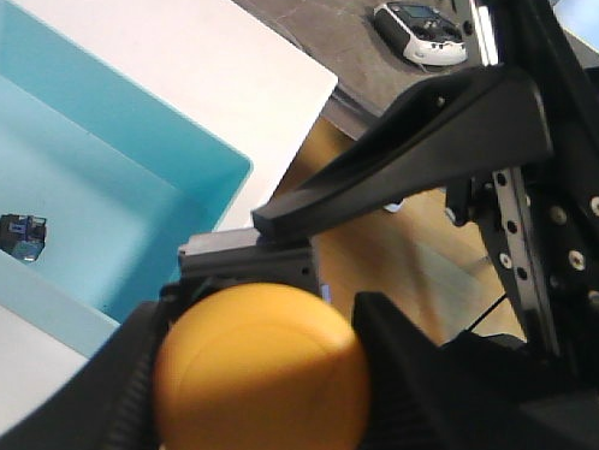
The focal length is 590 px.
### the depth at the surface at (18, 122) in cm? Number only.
62.0

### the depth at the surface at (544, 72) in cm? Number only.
15.6

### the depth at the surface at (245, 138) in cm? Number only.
77.5

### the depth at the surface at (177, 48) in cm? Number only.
80.1

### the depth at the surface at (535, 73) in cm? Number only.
15.9

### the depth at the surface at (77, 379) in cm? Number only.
9.2

